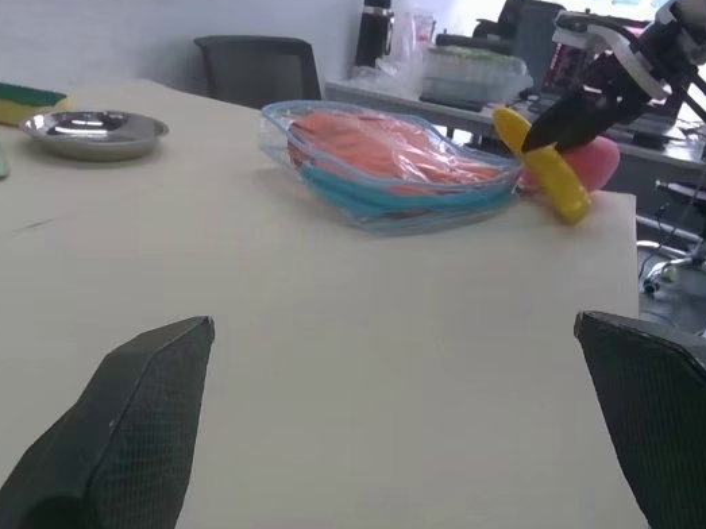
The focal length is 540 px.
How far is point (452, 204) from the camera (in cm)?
46.9
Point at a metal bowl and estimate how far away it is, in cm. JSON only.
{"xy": [46, 127], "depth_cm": 52.4}
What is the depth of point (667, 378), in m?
0.074
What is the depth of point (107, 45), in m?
0.842
